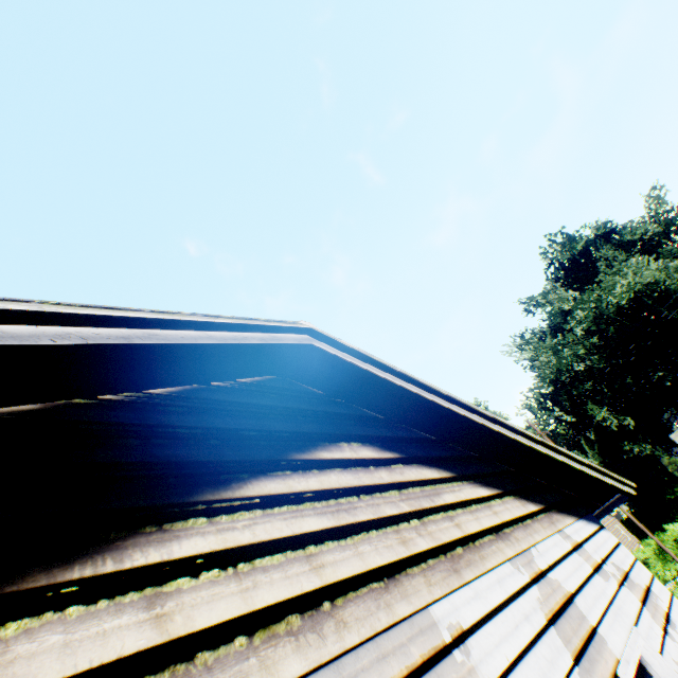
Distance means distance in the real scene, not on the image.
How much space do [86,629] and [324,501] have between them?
142cm

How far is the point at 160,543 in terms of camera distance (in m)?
1.60

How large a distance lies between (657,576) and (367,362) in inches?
1305

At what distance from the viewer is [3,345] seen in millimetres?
1380

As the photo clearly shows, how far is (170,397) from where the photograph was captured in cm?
236

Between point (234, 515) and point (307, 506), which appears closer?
point (234, 515)

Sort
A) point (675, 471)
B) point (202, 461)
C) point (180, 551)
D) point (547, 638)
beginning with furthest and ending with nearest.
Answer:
1. point (675, 471)
2. point (547, 638)
3. point (202, 461)
4. point (180, 551)

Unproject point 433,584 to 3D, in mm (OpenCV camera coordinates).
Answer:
(657, 1700, 2350)

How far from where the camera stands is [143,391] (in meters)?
2.27

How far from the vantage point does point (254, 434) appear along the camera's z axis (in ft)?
8.32

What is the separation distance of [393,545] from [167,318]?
7.13ft

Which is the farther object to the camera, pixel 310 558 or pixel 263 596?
pixel 310 558

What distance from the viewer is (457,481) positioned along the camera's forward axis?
3.74 m

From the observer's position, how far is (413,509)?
9.52ft

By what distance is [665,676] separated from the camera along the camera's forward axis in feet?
10.3

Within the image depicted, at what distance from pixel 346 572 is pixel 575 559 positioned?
336 centimetres

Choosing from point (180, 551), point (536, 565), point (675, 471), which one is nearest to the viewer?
point (180, 551)

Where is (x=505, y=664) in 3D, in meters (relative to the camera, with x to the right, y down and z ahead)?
(1.06, 2.06, 2.15)

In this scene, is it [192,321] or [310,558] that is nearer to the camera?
[310,558]

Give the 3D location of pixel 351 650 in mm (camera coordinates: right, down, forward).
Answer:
(61, 1558, 1692)

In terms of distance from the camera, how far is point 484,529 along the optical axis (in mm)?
3275

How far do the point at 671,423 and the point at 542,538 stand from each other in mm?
66397

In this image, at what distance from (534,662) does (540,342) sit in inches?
2786
